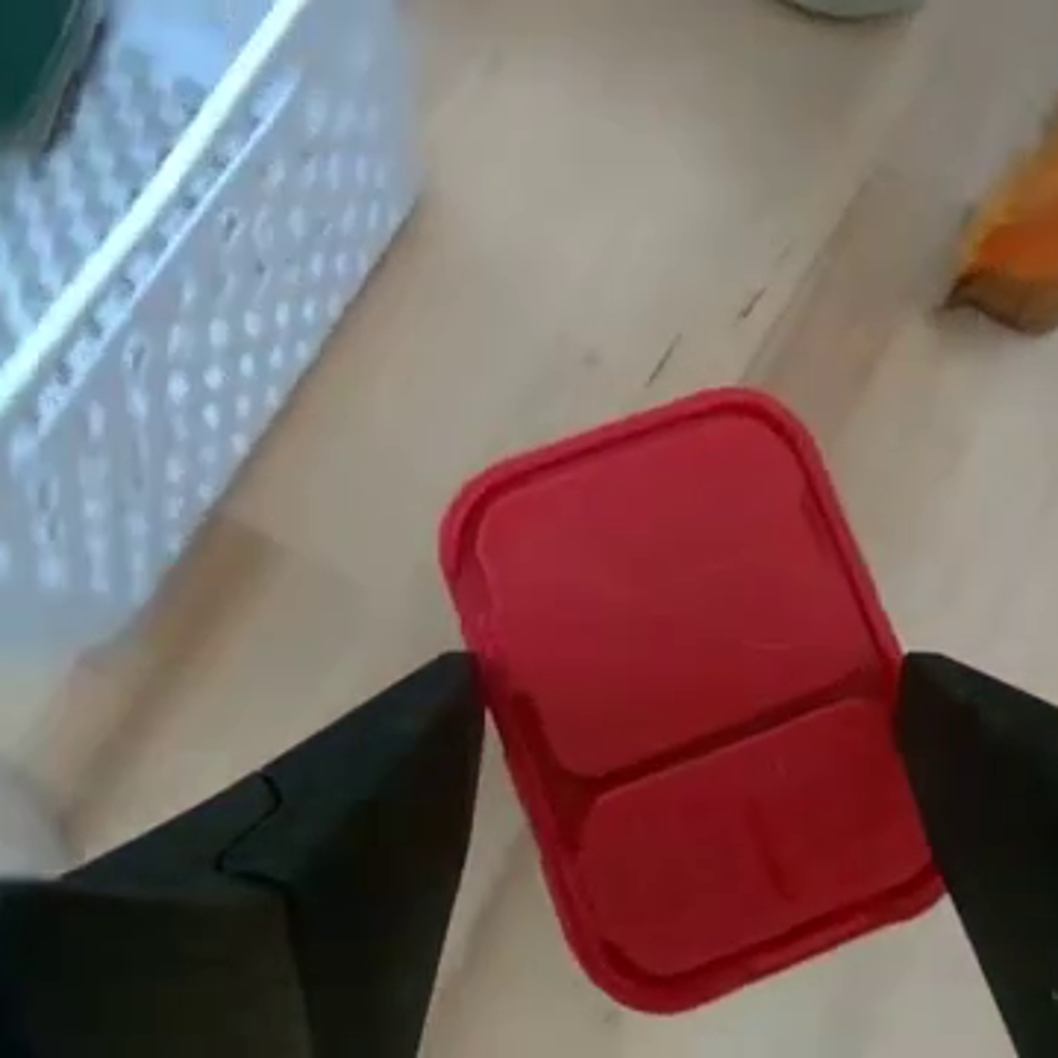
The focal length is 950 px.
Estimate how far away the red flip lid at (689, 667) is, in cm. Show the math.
Physical size ≈ 6.4 cm
Edges: (605, 424), (792, 965)
Size in pixels = sqrt((792 - 605)^2 + (965 - 424)^2) = 572 px
Depth = focal length * physical size / size in pixels = 950 * 6.4 / 572 = 10.6 cm
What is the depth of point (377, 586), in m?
0.189
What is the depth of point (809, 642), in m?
0.109
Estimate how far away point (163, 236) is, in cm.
11.9
